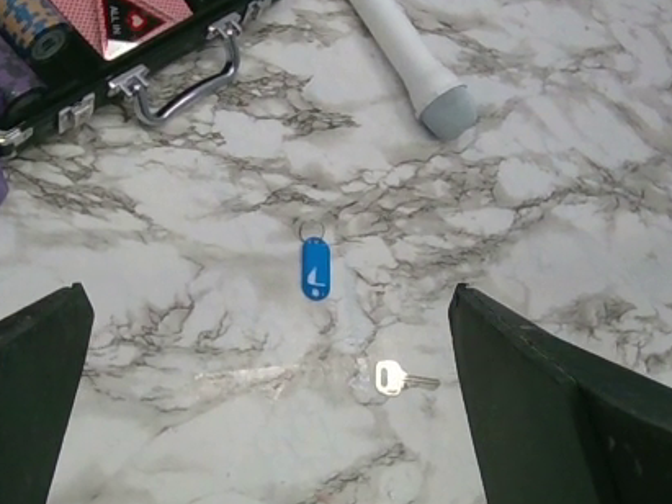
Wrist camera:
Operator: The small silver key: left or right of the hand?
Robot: right
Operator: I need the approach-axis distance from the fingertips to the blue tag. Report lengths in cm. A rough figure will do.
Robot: 21
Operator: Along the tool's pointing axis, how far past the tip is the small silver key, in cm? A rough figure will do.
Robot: 13
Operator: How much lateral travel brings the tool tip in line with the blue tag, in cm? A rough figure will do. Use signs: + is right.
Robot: 2
